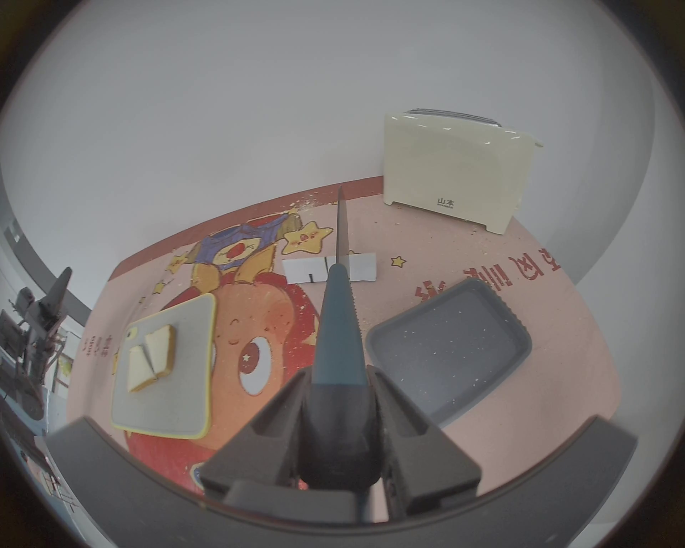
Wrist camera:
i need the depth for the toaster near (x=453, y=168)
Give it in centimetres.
22.1 cm.
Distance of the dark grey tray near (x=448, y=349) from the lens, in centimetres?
15.7 cm.
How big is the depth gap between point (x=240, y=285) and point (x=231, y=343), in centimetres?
6.0 cm.
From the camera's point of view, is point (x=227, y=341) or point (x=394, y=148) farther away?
Point (x=394, y=148).
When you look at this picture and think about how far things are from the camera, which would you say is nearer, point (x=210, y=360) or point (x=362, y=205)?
Point (x=210, y=360).
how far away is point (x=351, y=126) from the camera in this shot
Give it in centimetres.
32.3 cm.
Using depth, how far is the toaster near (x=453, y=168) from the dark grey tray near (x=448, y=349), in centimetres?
24.1 cm.
